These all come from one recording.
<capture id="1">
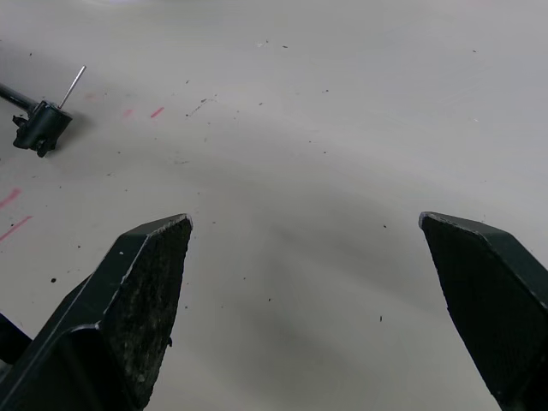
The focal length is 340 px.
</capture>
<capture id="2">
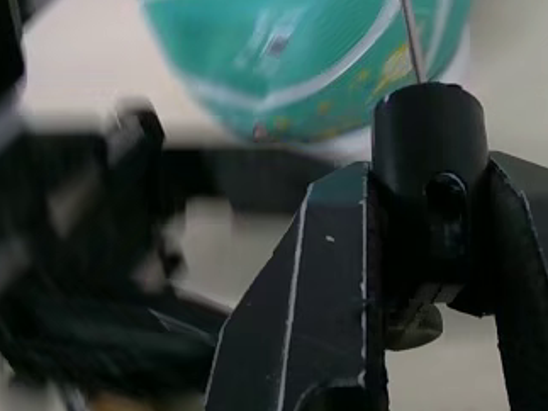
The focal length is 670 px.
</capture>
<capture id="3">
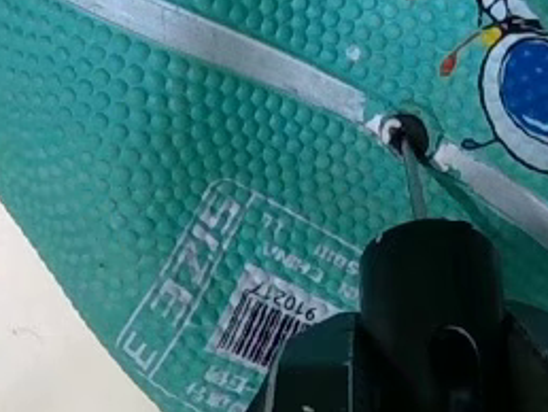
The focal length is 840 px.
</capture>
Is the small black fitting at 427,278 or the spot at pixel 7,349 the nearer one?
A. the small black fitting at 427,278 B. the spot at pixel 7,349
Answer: A
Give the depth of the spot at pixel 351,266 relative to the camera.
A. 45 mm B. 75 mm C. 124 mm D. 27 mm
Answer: C
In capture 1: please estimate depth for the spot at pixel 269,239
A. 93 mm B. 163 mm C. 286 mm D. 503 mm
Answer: B
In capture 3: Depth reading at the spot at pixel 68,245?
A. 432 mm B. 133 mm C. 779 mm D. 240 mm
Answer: B
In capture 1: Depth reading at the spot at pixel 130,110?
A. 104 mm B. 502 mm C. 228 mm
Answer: C
